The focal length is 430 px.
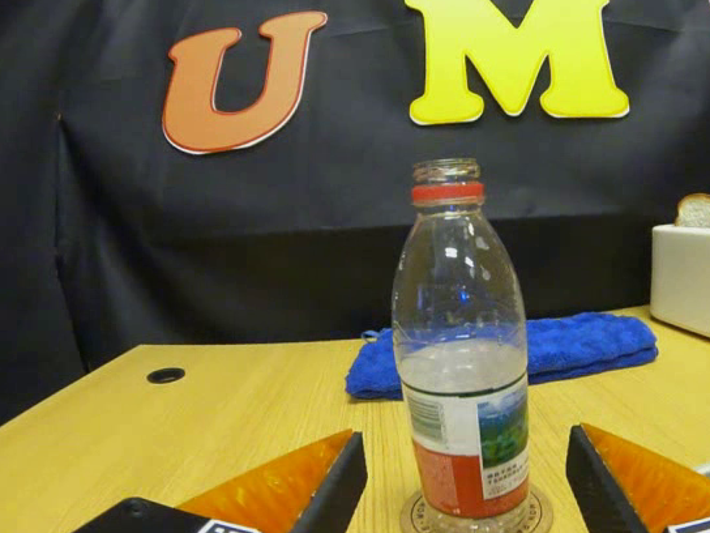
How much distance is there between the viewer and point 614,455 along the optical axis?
102mm

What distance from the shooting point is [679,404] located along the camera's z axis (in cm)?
25.8

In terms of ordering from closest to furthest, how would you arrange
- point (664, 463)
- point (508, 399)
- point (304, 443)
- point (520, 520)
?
point (664, 463)
point (508, 399)
point (520, 520)
point (304, 443)

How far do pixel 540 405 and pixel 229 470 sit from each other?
10.53 inches

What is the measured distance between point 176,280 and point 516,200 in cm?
53.7

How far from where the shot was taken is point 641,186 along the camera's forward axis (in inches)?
19.63

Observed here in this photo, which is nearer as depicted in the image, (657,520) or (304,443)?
(657,520)

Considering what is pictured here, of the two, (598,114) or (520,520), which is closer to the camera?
(520,520)

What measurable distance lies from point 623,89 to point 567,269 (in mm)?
339

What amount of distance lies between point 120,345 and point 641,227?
2.940ft

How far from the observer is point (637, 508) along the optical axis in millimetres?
71

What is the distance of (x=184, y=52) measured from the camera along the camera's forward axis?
622 mm

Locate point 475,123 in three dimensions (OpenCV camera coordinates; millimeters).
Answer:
(161, -232, 541)

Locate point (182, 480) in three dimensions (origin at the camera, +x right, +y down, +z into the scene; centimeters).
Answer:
(-14.2, 17.2, 25.4)

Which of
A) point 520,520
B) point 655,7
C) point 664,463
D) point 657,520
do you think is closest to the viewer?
point 657,520

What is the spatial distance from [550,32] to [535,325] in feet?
1.661

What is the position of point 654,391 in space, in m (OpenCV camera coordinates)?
(0.266, 0.136, 0.294)

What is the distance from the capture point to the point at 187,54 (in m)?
0.621

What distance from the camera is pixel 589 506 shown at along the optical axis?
0.097 m

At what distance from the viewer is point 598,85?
1.614 feet

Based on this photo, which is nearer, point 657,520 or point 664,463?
point 657,520

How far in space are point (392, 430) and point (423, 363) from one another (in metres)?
0.193

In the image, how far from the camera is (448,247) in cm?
15.1
